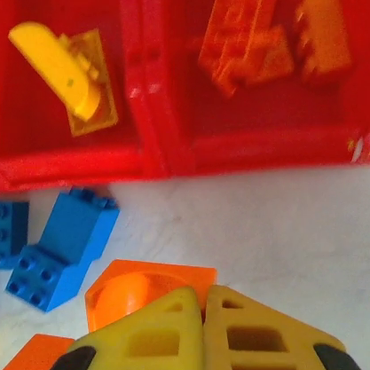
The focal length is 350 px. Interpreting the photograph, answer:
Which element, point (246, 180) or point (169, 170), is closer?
point (169, 170)

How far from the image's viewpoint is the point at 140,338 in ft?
0.235

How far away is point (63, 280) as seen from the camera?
0.220 m

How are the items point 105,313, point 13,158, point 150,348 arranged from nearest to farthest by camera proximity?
point 150,348
point 105,313
point 13,158

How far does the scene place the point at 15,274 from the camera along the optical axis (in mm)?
221

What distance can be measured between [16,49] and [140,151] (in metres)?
0.132

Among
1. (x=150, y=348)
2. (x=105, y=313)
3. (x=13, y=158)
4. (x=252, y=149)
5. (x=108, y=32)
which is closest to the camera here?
(x=150, y=348)

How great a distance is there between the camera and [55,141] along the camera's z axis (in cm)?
25.3

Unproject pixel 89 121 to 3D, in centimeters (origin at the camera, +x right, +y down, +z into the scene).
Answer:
(-6.0, -4.1, 22.3)

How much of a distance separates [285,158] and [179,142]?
2.37 inches

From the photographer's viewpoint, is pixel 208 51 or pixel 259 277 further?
pixel 259 277

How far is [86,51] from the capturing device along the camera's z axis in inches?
8.82

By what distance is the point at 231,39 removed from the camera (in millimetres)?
198

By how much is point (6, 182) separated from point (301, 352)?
214mm

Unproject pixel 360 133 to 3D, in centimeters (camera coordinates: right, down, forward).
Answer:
(9.2, -2.7, 17.8)

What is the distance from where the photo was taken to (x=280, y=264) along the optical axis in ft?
0.748

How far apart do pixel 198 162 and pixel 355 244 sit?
0.115 m

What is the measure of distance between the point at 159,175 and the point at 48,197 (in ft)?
0.329

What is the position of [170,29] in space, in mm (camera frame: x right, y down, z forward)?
(-7, -81, 179)

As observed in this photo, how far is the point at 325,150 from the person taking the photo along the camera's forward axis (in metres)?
0.186

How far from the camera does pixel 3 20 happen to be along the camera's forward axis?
9.37 inches

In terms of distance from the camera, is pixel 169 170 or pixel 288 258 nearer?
pixel 169 170

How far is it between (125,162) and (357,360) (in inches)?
7.50
